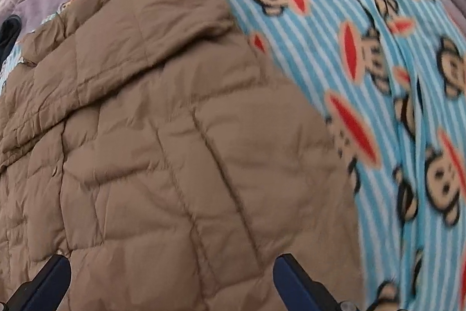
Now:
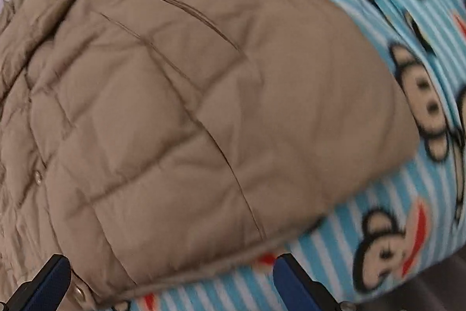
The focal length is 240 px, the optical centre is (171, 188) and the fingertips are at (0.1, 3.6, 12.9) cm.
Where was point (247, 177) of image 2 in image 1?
out of view
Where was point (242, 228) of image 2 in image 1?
out of view
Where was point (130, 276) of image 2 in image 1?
out of view
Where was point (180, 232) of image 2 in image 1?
out of view
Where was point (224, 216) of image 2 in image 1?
out of view
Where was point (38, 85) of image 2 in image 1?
[74, 169]
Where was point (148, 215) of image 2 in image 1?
out of view
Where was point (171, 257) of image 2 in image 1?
out of view
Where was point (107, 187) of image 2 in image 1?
out of view
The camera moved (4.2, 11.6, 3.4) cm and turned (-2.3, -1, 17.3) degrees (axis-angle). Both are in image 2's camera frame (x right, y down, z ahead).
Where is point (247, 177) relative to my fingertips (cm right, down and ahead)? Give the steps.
In image 1: out of view, so can't triangulate
Depth ≈ 13.6 cm
Right of the camera = (x − centre x) × depth / focal length = (247 − 171) × 13.6 / 240 = 4.3 cm
Down from the camera = (y − centre y) × depth / focal length = (177 − 188) × 13.6 / 240 = -0.6 cm
From the fingertips = (right, down, depth) − fingertips = (4.3, -0.6, 13.6) − (0.1, 3.6, 12.9) = (4.2, -4.2, 0.7) cm
If I closed now, would that point be between the fingertips? no
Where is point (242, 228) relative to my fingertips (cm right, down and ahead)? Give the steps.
In image 1: out of view, so can't triangulate
Depth ≈ 14.2 cm
Right of the camera ≈ 4.4 cm
Down from the camera ≈ 2.5 cm
From the fingertips = (right, down, depth) − fingertips = (4.4, 2.5, 14.2) − (0.1, 3.6, 12.9) = (4.3, -1.1, 1.3) cm
If I closed now, would that point be between the fingertips? no
